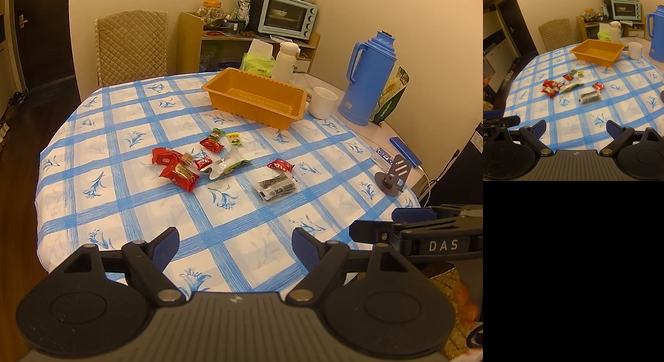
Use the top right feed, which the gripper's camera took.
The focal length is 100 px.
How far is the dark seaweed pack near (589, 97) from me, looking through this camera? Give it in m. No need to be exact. ~0.38 m.
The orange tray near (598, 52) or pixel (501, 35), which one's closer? The orange tray near (598, 52).
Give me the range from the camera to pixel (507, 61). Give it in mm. ~2433 mm.
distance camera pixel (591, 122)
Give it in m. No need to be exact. ~0.33 m.
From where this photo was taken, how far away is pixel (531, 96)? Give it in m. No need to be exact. ~0.49 m.
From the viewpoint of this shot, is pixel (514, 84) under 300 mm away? No.
